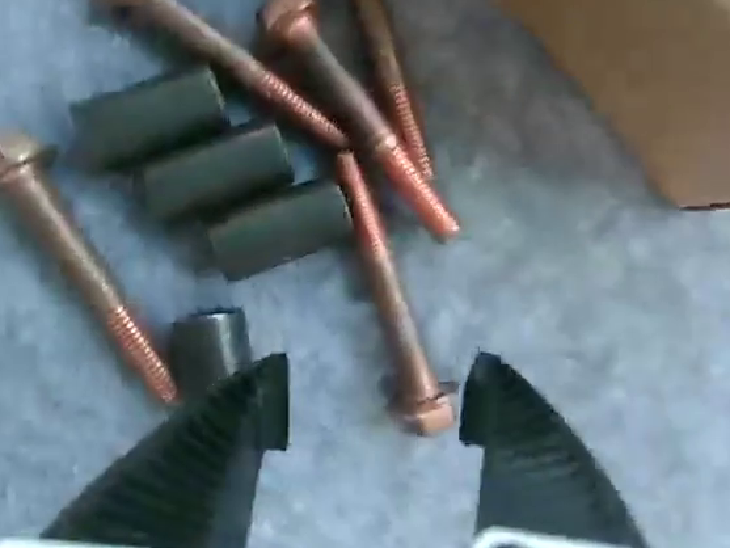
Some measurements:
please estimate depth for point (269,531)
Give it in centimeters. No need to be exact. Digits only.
16
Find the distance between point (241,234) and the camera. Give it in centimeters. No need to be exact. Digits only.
14
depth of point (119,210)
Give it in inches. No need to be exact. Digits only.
6
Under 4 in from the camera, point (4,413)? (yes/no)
No.
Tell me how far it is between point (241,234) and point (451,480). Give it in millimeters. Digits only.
90
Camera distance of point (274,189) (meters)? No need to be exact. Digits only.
0.14
